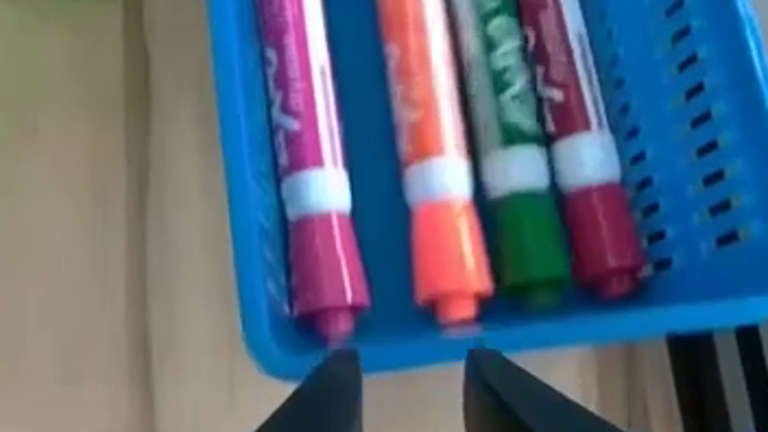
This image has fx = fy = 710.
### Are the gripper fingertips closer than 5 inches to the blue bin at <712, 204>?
Yes

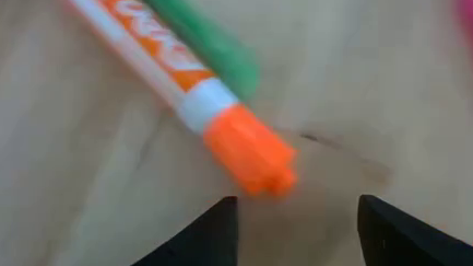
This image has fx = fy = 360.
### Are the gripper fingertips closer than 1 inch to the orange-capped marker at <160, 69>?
No

